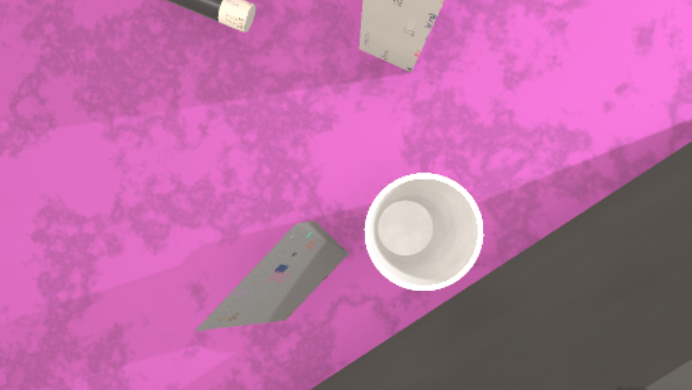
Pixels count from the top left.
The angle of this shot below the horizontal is 88 deg.
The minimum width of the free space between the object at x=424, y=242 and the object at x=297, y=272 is 0.9 inches.
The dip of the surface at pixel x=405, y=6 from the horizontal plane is 90 deg.
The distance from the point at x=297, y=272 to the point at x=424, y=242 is 4.8 inches.
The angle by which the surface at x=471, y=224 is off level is 83 deg.
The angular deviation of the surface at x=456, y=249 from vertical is 5 deg.
